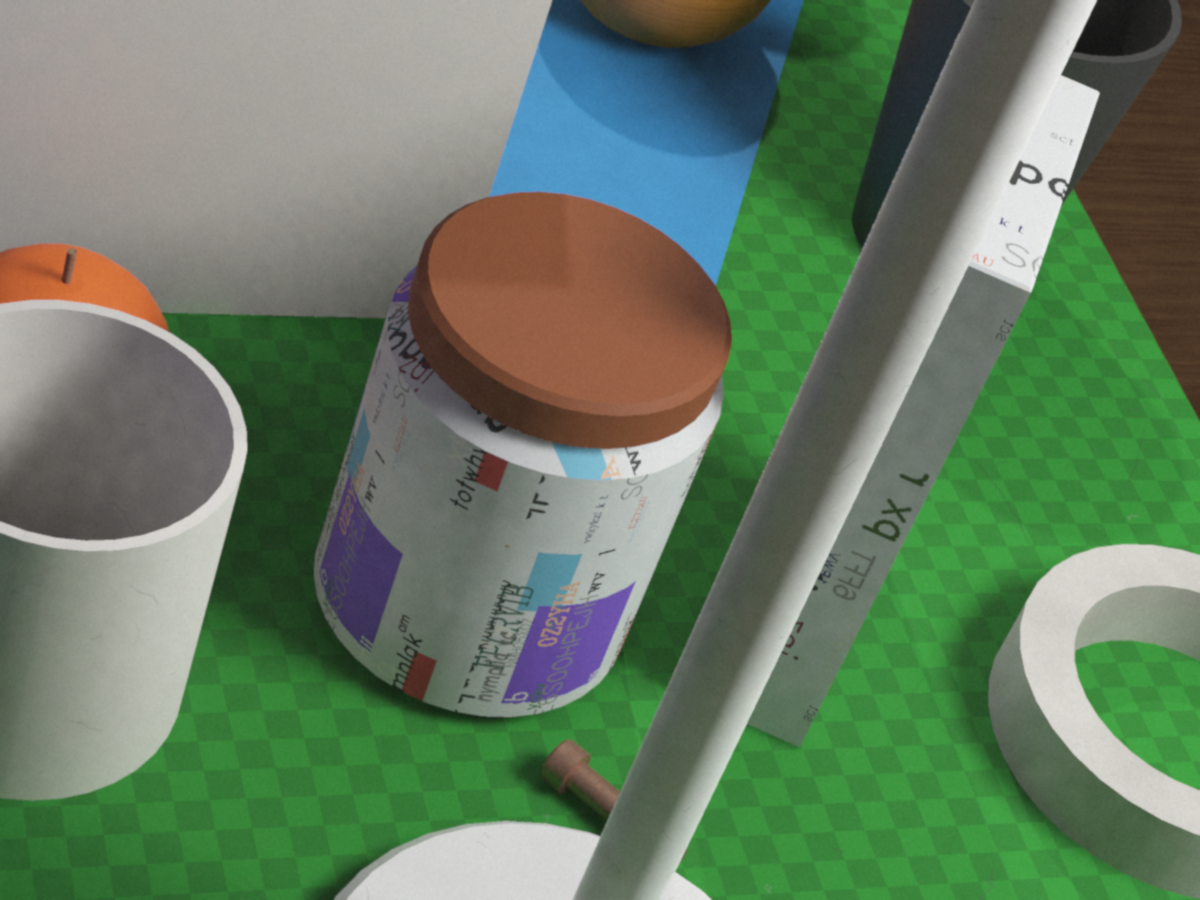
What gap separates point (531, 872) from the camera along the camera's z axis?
0.67 m

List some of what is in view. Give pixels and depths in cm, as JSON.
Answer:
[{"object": "jar", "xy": [521, 452], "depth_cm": 65.3}]

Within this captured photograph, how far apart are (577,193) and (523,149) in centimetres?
2.4

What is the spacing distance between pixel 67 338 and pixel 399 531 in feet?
0.30

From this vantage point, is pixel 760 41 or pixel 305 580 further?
pixel 760 41

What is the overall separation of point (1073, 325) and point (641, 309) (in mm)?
276

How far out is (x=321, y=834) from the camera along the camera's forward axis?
681mm

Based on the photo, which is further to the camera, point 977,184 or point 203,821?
point 203,821

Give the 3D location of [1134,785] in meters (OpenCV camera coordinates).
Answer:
(0.140, 0.088, 0.735)

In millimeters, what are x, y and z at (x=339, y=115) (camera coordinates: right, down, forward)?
(-71, -91, 759)

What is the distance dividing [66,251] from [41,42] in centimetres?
5.4

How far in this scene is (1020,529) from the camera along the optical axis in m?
0.83

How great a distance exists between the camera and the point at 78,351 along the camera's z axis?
0.67 meters

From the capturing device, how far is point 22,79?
0.72 metres

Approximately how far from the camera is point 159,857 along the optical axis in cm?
66.3

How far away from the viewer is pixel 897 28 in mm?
1006

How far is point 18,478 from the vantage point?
694 mm

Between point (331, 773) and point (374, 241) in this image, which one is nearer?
point (331, 773)
